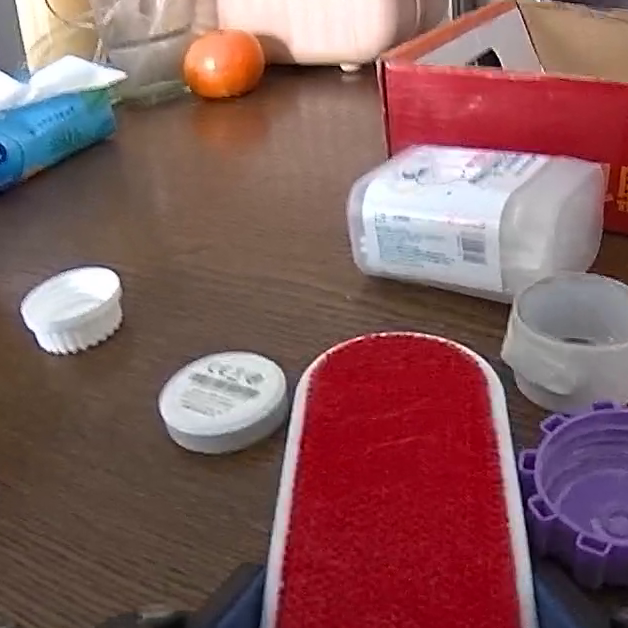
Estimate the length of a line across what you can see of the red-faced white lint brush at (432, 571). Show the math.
Actual size ≈ 4.8 cm
Edge pixels: (269, 552), (534, 583)
Size in the image = √((534 - 269)² + (583 - 552)²) = 267 px
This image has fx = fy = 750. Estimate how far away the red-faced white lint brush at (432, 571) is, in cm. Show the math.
Depth = focal length × actual size / size in the image = 750 × 4.8 / 267 = 13.5 cm
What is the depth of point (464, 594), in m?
0.12
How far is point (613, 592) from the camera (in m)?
0.17
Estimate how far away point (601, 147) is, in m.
0.29
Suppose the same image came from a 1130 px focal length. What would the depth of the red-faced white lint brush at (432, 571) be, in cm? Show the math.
Depth = focal length × actual size / size in the image = 1130 × 4.8 / 267 = 20.3 cm
